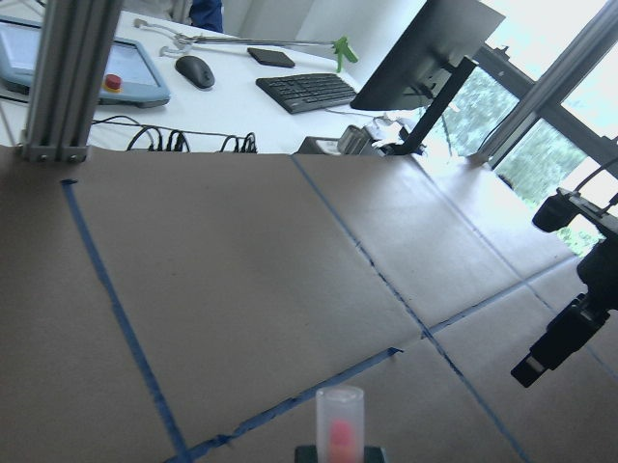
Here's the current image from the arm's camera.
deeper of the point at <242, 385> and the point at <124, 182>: The point at <124, 182>.
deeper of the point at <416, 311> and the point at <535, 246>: The point at <535, 246>.
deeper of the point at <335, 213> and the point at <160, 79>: The point at <160, 79>.
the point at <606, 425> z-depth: 71.3 centimeters.
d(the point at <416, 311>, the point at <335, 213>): 21.2 centimeters.
